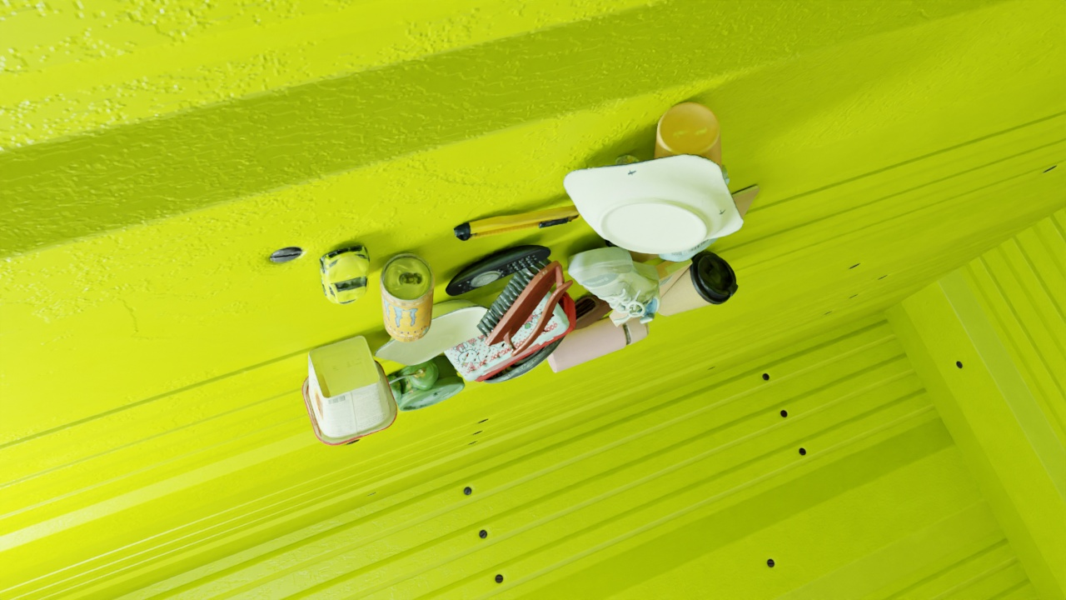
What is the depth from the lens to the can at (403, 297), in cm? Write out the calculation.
Edge pixels: (407, 253), (407, 342)
Real size parallel to the image plane ≈ 10.0 cm
Size in pixels = 342 - 253 = 89 px
Focal length ≈ 760 px
Depth = focal length * real size / size in pixels = 760 * 10.0 / 89 = 85.4 cm
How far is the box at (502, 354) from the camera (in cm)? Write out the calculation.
Edge pixels: (458, 373), (572, 309)
Real size parallel to the image plane ≈ 19.7 cm
Size in pixels = sqrt((572 - 458)^2 + (373 - 309)^2) = 131 px
Depth = focal length * real size / size in pixels = 760 * 19.7 / 131 = 114.3 cm
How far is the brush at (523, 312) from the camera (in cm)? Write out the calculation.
Edge pixels: (560, 263), (488, 345)
Real size parallel to the image plane ≈ 14.2 cm
Size in pixels = sqrt((560 - 488)^2 + (345 - 263)^2) = 109 px
Depth = focal length * real size / size in pixels = 760 * 14.2 / 109 = 99.0 cm
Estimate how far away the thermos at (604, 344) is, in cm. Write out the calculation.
Edge pixels: (548, 362), (647, 324)
Real size parallel to the image plane ≈ 20.2 cm
Size in pixels = sqrt((647 - 548)^2 + (362 - 324)^2) = 106 px
Depth = focal length * real size / size in pixels = 760 * 20.2 / 106 = 144.8 cm
